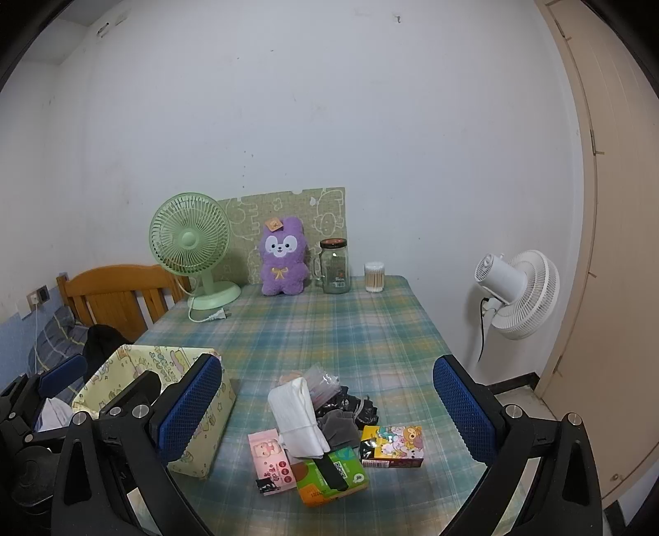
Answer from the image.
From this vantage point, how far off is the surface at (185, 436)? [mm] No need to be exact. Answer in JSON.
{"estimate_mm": 68}
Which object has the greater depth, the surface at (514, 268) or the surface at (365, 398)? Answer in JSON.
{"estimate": "surface at (514, 268)"}
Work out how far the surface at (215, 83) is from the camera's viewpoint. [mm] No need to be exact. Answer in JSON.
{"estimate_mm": 563}
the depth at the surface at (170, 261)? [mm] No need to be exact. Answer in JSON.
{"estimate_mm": 555}
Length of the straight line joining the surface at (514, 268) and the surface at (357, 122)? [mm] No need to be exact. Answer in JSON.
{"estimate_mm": 637}
